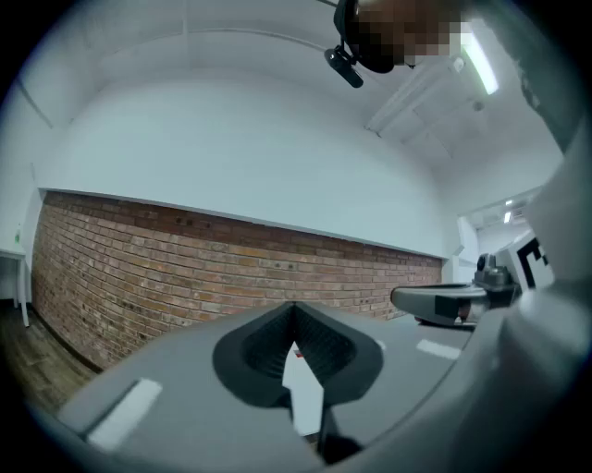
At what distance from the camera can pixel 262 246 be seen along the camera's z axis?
0.802 metres

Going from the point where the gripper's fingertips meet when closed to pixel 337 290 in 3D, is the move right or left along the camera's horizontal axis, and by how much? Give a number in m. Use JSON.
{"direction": "right", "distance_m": 0.275}

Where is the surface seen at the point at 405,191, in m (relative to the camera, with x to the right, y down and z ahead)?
(1.151, -0.463, 1.213)

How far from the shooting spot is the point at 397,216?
3.506ft

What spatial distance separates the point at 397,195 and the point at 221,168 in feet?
4.743

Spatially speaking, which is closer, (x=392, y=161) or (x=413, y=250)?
(x=413, y=250)

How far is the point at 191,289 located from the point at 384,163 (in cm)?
184.5

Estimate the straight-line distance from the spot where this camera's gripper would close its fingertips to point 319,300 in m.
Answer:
0.838

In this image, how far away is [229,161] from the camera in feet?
2.255

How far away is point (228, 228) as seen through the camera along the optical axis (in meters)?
0.758

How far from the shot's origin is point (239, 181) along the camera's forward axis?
686mm

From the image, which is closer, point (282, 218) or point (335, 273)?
point (282, 218)

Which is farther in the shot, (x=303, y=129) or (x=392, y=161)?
(x=392, y=161)

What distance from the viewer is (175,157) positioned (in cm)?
58.5

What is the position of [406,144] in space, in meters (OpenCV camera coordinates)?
(1.652, -1.365, 1.542)

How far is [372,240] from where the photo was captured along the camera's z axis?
0.911 meters

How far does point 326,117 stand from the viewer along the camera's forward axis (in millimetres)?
1035

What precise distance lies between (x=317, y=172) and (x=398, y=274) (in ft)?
3.872

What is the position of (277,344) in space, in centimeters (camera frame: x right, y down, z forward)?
(-1.3, 7.3, 8.0)

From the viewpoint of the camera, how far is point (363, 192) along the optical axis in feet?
3.176

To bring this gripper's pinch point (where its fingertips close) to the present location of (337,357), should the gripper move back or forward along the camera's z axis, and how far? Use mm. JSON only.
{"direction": "back", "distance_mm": 50}

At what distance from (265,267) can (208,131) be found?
0.922 m

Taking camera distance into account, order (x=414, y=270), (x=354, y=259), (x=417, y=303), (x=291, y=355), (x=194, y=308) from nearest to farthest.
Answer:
(x=417, y=303)
(x=291, y=355)
(x=194, y=308)
(x=354, y=259)
(x=414, y=270)

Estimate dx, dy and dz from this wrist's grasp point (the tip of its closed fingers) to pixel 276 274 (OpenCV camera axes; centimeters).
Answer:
(-12.3, 17.7, 68.7)

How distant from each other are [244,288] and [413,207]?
1.704m

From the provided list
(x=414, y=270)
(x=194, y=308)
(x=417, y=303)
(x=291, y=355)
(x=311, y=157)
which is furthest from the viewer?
(x=414, y=270)

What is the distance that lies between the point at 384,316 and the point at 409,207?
107.9 centimetres
